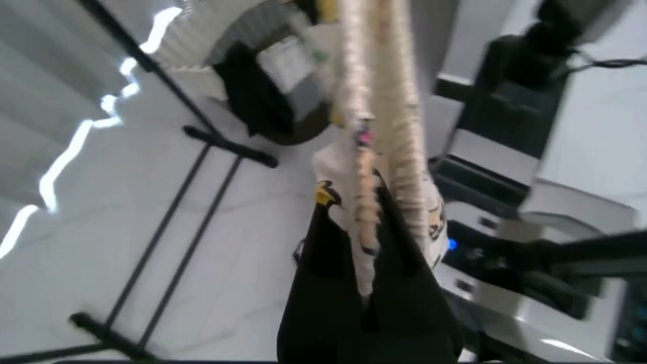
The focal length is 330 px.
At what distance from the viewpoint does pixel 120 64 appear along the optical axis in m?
1.308

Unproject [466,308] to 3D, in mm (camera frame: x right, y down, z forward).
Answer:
(208, 181, 472)

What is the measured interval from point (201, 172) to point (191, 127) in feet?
0.598

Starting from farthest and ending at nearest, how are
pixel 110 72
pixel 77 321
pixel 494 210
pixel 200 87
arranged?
pixel 110 72 > pixel 77 321 > pixel 200 87 > pixel 494 210

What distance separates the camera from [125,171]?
1.230m

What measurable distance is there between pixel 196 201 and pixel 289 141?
15.23 inches

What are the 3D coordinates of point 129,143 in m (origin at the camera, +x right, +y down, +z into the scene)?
(-0.748, -0.156, 1.271)

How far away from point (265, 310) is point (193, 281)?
0.260 m

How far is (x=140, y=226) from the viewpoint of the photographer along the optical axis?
1143 millimetres

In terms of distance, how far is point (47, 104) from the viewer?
3.734 ft

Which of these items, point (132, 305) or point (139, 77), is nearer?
point (132, 305)

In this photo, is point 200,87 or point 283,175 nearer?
point 200,87

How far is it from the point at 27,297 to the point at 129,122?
2.299 feet

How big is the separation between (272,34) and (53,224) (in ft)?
3.433

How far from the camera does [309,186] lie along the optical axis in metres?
1.097

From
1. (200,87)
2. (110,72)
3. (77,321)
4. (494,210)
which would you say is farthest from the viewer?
(110,72)

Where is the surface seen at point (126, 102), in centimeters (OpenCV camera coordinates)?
(-80.4, -33.2, 134.2)

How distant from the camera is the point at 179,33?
860mm

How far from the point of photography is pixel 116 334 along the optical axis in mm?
1016

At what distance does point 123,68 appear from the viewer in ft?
4.325

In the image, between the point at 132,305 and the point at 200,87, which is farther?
the point at 132,305

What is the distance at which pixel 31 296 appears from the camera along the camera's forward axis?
110.3 centimetres

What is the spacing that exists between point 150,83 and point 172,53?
1.972 ft
